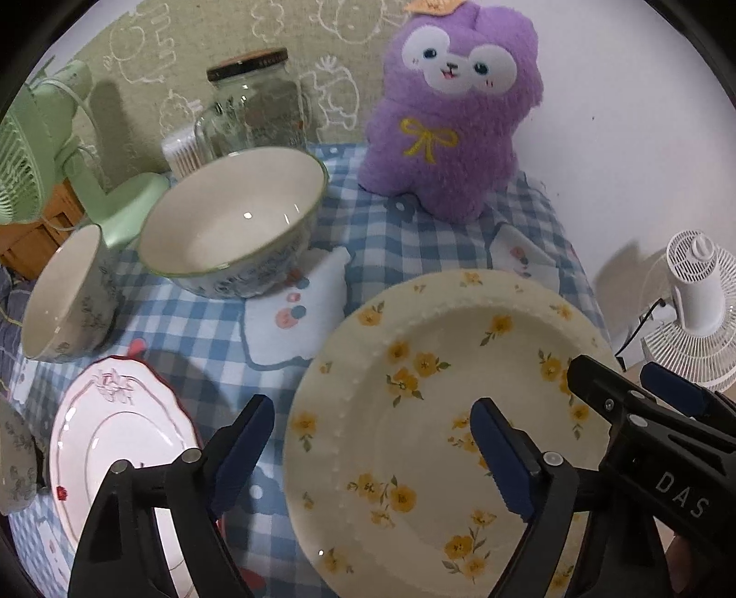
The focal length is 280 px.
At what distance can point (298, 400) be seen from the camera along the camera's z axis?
0.408 ft

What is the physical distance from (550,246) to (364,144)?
230 mm

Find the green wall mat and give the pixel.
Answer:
(152, 50)

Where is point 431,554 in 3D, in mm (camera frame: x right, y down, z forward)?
(31, 119, 106)

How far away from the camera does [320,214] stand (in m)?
0.228

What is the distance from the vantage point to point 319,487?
0.108m

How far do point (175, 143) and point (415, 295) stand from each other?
0.949 ft

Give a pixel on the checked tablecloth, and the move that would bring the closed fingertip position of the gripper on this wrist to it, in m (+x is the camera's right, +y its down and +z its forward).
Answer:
(221, 331), offset (-0.103, -0.028, 0.044)

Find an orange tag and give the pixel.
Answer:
[430,4]

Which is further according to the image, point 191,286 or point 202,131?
point 202,131

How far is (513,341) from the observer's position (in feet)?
0.512

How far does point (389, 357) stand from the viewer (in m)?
0.143

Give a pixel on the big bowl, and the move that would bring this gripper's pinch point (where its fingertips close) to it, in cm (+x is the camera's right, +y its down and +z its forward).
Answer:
[234, 229], offset (-9.9, -10.1, 5.0)

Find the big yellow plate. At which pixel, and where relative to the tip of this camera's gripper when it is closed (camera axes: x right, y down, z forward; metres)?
(437, 414), offset (0.037, 0.016, 0.017)

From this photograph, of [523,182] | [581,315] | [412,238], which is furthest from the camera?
[523,182]

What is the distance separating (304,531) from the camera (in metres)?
0.096

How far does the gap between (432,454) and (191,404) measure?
15.0 cm

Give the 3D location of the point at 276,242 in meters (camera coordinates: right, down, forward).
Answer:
(-0.044, -0.037, 0.123)

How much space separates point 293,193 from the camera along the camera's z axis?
16.9 centimetres

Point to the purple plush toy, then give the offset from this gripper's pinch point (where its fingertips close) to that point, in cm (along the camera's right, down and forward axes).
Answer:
(453, 110), offset (5.9, -18.5, 2.3)

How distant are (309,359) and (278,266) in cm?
5.8

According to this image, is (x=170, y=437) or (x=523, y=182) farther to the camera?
(x=523, y=182)

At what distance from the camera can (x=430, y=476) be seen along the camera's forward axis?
0.135 meters
